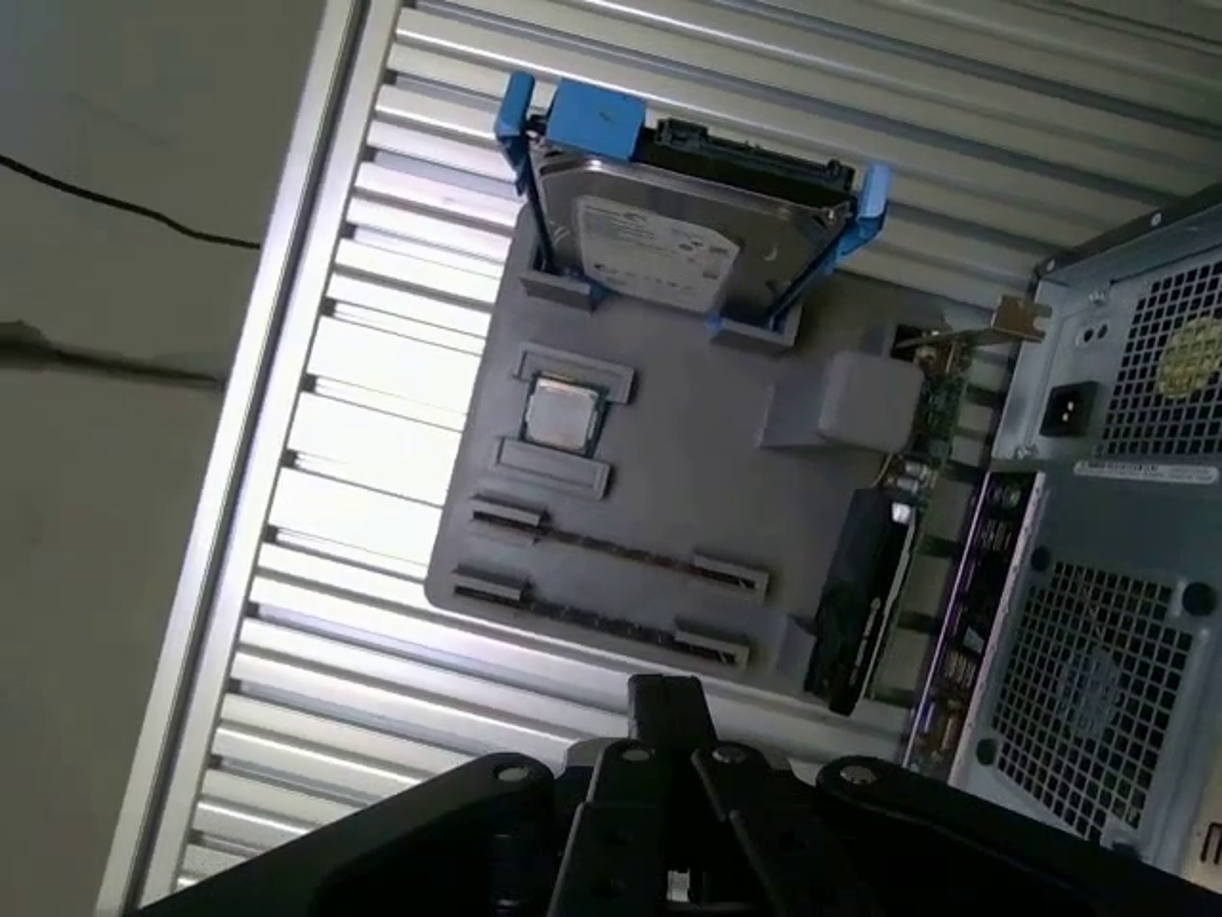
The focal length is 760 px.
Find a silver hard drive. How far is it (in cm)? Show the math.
Location: (669, 237)
Edge pixels: (514, 172), (840, 262)
Span in pixels = √((840 - 514)² + (262 - 172)²) = 338 px
Physical span ≈ 11.1 cm
Depth = focal length × physical span / span in pixels = 760 × 11.1 / 338 = 25.0 cm
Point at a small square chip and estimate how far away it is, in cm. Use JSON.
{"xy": [560, 409], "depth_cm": 36.2}
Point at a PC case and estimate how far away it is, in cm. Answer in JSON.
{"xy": [1125, 572], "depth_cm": 25.8}
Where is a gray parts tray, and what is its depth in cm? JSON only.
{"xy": [764, 499], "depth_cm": 37.0}
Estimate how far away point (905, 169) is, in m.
0.38
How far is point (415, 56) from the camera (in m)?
0.38
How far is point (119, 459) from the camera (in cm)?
115.9
